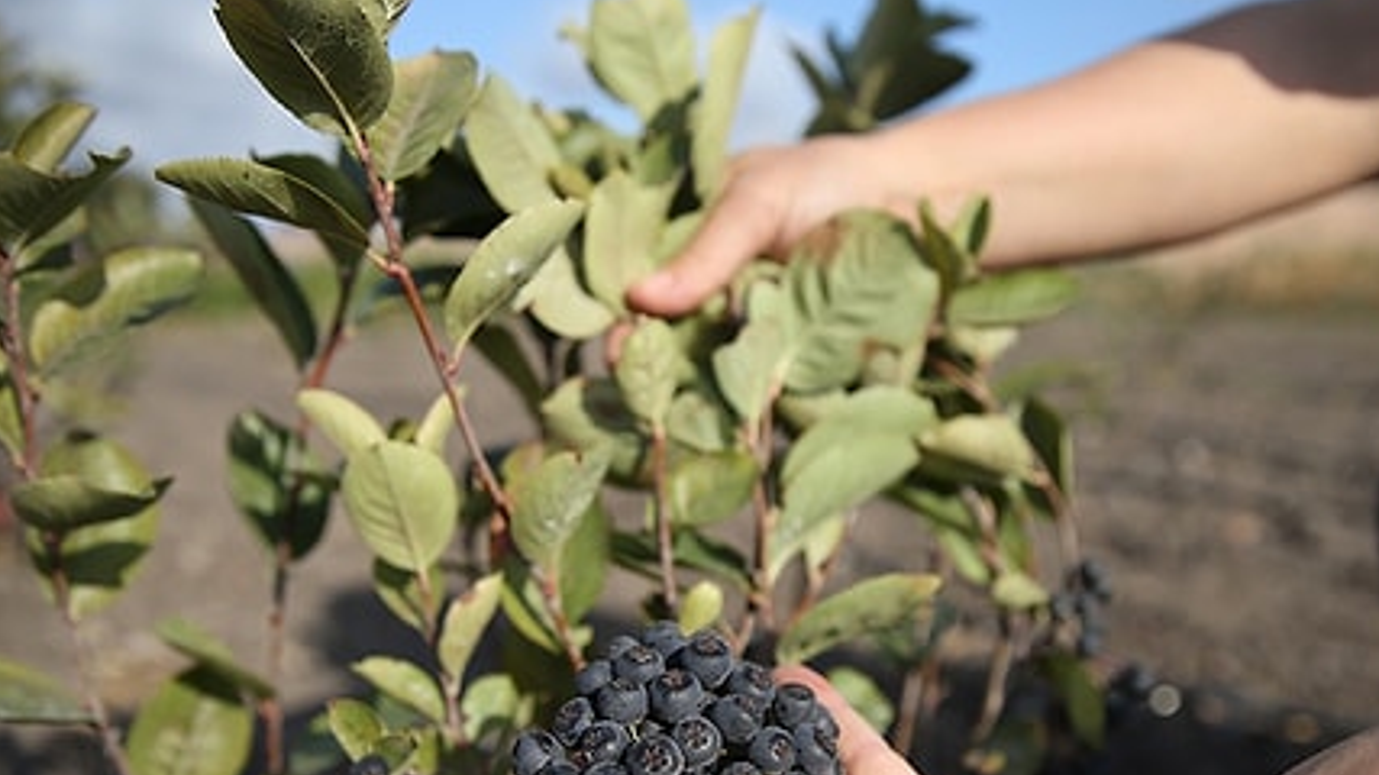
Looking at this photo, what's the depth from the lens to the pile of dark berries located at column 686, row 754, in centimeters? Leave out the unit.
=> 37.5
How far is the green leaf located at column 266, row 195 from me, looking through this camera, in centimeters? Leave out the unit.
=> 36.6
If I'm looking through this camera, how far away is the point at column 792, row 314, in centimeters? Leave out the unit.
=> 48.9
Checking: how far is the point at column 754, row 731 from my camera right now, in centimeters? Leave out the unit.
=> 38.1
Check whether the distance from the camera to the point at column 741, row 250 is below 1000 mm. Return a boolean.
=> true
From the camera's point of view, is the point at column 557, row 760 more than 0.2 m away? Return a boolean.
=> true
